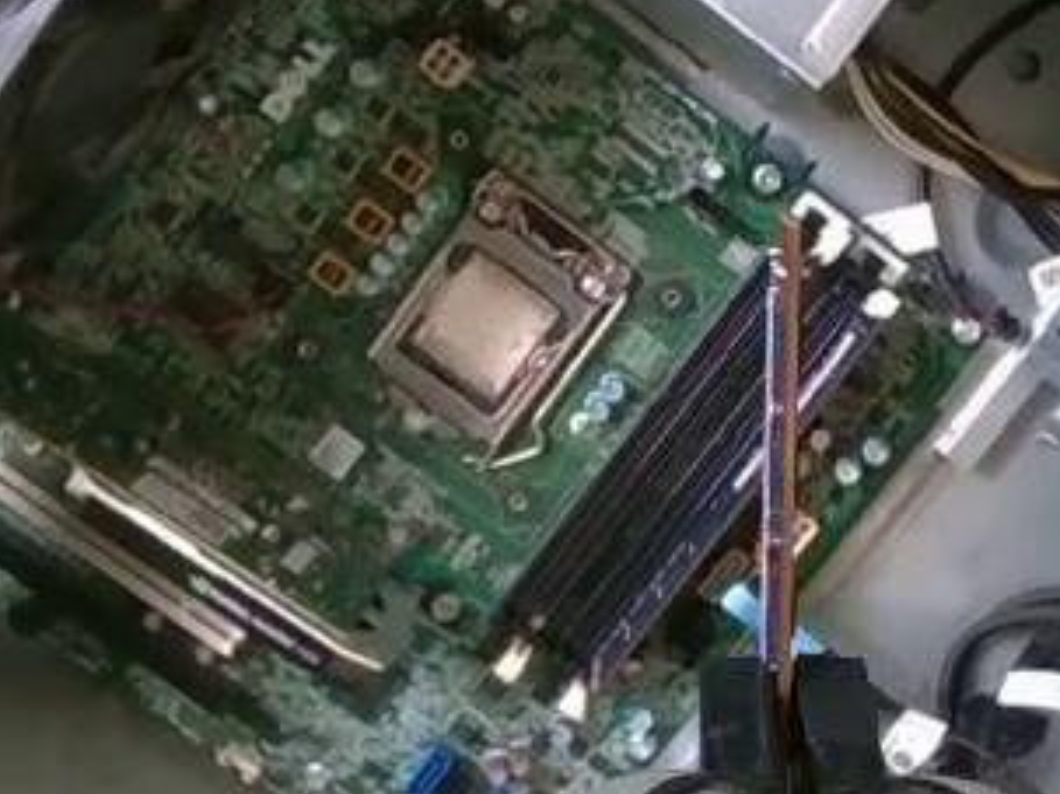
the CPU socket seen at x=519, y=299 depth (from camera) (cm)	39.2
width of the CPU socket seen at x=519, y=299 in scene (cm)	5.0
